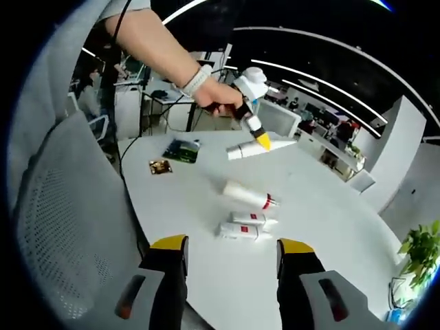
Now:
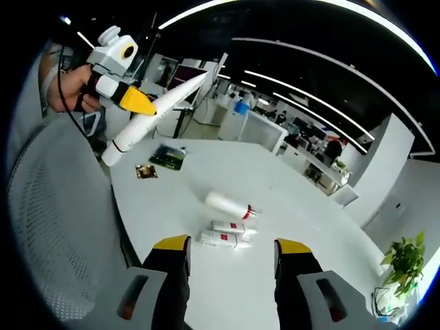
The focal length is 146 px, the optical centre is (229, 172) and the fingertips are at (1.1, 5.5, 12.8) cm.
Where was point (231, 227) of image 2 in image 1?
[251, 219]
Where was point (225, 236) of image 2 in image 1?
[245, 227]
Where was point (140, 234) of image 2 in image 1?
[156, 229]
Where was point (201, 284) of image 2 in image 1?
[219, 278]
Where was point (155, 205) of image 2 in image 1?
[171, 199]
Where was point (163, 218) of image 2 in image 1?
[179, 214]
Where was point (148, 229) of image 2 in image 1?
[164, 224]
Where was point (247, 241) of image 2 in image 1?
[268, 232]
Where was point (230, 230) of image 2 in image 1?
[251, 221]
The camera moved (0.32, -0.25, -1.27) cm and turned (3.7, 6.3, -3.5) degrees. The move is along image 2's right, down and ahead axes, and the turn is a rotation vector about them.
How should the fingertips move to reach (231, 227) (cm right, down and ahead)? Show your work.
Match in image 1: (251, 219)
Lens distortion: small
With the camera's turn undone = (251, 219) rotated by (-3.7, -6.3, 3.5) degrees = (232, 230)
Shift in y = 230 - 227 = 3 px, too small to triangulate
Estimated depth ≈ 31.7 cm
Right of the camera ≈ 0.5 cm
Down from the camera ≈ 12.7 cm
Offset = (right, down, depth) - fingertips = (0.5, 12.7, 31.7) - (1.1, 5.5, 12.8) = (-0.6, 7.2, 18.9) cm
Between the fingers? no
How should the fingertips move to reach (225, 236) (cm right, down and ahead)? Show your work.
Match in image 1: (245, 227)
Lens distortion: small
With the camera's turn undone = (245, 227) rotated by (-3.7, -6.3, 3.5) degrees = (225, 238)
Shift in y = 238 - 236 = 2 px, too small to triangulate
Estimated depth ≈ 29.0 cm
Right of the camera ≈ -0.9 cm
Down from the camera ≈ 13.6 cm
Offset = (right, down, depth) - fingertips = (-0.9, 13.6, 29.0) - (1.1, 5.5, 12.8) = (-2.0, 8.1, 16.2) cm
Between the fingers? no
